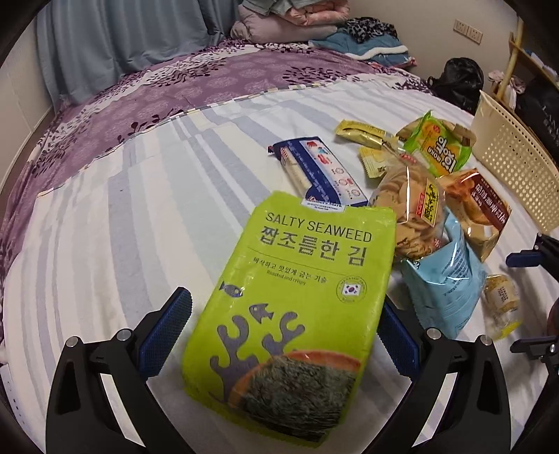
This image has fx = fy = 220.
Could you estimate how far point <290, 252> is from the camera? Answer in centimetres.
~10.5 centimetres
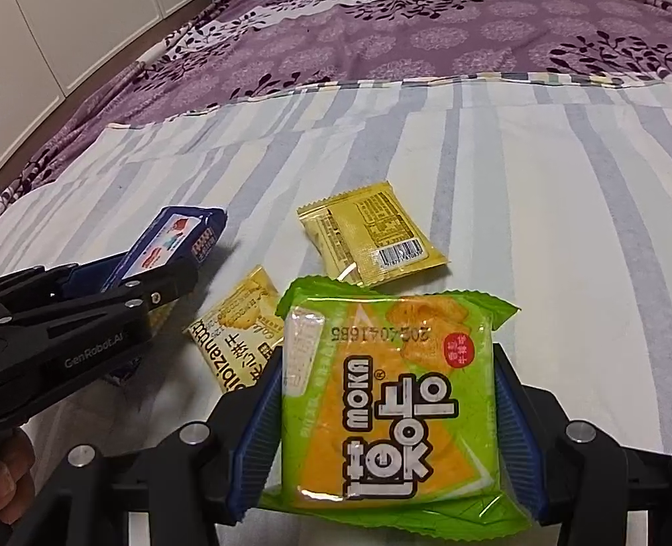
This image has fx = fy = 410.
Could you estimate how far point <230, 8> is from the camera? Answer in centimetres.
~111.9 centimetres
